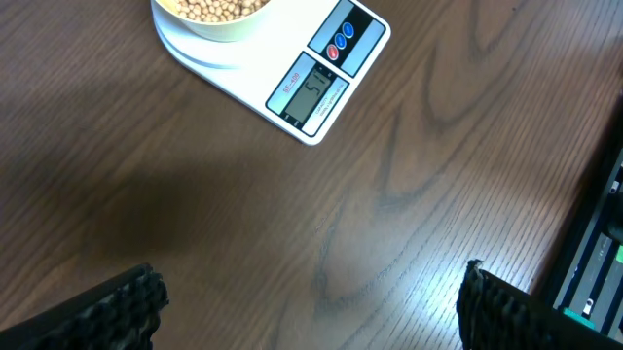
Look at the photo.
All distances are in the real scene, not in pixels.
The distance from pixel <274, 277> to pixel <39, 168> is 9.6 inches.
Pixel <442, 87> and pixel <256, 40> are 7.6 inches apart.
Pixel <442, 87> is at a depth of 13.0 inches.
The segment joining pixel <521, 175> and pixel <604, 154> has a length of 3.7 inches.
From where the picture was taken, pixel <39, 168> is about 11.6 inches away.
